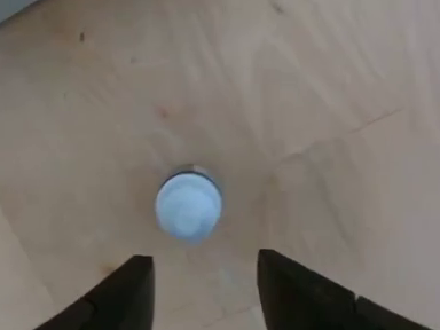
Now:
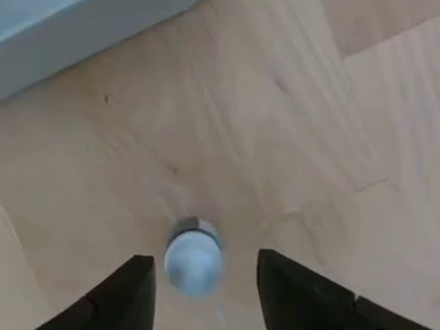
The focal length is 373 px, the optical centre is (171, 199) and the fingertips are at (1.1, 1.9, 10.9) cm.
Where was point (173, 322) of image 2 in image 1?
[172, 281]
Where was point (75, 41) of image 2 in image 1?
out of view
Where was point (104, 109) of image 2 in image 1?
[81, 50]
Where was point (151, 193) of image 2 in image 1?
[140, 140]
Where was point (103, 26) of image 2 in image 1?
out of view
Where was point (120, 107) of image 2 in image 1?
[99, 46]
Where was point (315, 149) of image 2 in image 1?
[319, 80]
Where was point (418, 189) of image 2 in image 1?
[436, 119]
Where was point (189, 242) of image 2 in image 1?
[184, 185]
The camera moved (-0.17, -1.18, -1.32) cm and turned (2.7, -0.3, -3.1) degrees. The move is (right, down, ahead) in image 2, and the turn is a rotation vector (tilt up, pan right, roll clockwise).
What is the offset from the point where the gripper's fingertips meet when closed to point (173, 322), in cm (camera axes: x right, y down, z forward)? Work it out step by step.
Match in image 1: (172, 281)
Lens distortion: small
Without the rotation = (172, 281) rotated by (-2.7, 0.3, 3.1) degrees = (169, 300)
Shift in y = 300 - 322 = -22 px
Pixels from centre = 300 - 199 = 101 px
Depth = (focal length * move down - pixels from centre * move ahead) / shift = (373 * (-1.18) - 101 * (-1.32)) / (-22) = (-440.14 - (-133.32)) / (-22) = -306.82 / (-22) = 13.9 cm
Right of the camera = (x - centre x) * depth / focal length = (173 - 171) * 13.9 / 373 = 0.1 cm
Down from the camera = (y - centre y) * depth / focal length = (322 - 199) * 13.9 / 373 = 4.6 cm
From the fingertips = (right, down, depth) - fingertips = (0.1, 4.6, 13.9) - (1.1, 1.9, 10.9) = (-1.0, 2.7, 3.0) cm
Would closing now pinch that exact spot? no
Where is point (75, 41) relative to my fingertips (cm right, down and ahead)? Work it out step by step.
Match in image 1: out of view, so can't triangulate
Depth ~ 11.2 cm
Right of the camera = (x - centre x) * depth / focal length = (75 - 171) * 11.2 / 373 = -2.9 cm
Down from the camera = (y - centre y) * depth / focal length = (41 - 199) * 11.2 / 373 = -4.7 cm
From the fingertips = (right, down, depth) - fingertips = (-2.9, -4.7, 11.2) - (1.1, 1.9, 10.9) = (-4.0, -6.6, 0.3) cm
Would closing now pinch that exact spot? no
